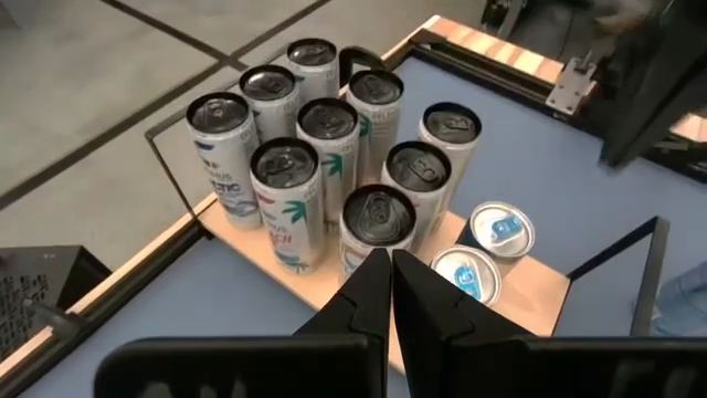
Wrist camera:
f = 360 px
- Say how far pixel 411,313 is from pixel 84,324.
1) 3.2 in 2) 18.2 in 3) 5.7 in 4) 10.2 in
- 2
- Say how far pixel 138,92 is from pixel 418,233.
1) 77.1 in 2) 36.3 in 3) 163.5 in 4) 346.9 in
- 1
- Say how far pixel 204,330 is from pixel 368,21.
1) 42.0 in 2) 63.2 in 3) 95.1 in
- 3
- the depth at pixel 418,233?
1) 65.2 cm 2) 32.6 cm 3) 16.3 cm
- 2
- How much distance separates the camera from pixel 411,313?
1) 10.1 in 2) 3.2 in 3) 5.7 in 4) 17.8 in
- 2
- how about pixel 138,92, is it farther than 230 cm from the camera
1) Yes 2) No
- 2
